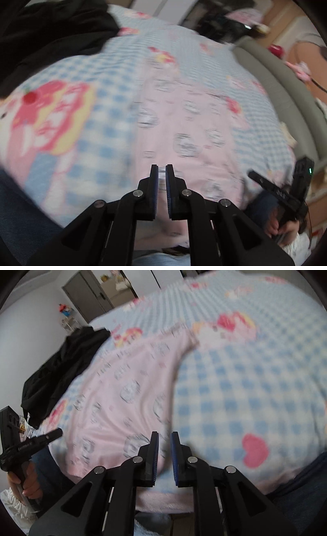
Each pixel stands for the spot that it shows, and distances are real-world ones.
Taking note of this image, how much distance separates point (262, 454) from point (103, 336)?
667 millimetres

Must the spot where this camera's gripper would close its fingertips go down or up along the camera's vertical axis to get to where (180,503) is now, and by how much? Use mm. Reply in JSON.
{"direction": "down", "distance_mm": 75}

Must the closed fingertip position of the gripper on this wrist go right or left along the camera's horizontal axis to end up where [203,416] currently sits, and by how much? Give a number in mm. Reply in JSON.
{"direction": "right", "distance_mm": 47}

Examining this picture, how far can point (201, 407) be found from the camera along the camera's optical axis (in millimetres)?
152

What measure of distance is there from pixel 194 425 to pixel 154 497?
0.338 feet

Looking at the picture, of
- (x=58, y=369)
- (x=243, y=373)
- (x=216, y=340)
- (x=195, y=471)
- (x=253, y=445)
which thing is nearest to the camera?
(x=195, y=471)

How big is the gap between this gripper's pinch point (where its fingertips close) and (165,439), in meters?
0.021

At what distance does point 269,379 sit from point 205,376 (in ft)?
0.313

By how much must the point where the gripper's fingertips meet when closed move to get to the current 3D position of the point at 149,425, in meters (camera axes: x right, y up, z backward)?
(-0.019, 0.010, -0.035)

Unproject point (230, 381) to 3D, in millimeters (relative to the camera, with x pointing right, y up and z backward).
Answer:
(89, 31, -148)

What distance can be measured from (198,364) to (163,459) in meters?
0.151

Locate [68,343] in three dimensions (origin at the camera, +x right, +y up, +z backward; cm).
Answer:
(-47.7, 31.6, -44.9)

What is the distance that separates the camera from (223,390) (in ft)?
0.487

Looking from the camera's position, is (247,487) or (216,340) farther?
(216,340)

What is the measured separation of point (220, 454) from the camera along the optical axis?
0.117 m

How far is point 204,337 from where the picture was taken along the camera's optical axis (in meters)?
0.222

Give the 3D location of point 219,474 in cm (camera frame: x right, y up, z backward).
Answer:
(3.7, -4.5, -6.7)

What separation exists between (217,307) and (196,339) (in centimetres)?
20.8

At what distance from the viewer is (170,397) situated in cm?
17.8

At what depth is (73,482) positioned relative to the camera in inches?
5.41

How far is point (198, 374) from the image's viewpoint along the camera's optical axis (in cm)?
18.0

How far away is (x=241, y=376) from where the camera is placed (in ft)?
0.460

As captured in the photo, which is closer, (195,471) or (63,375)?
(195,471)

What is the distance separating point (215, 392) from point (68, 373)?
558 mm

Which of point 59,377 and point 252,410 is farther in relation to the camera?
point 59,377

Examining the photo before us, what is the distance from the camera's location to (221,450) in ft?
0.387

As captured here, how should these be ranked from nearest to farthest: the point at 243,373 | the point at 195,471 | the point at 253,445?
the point at 195,471, the point at 253,445, the point at 243,373
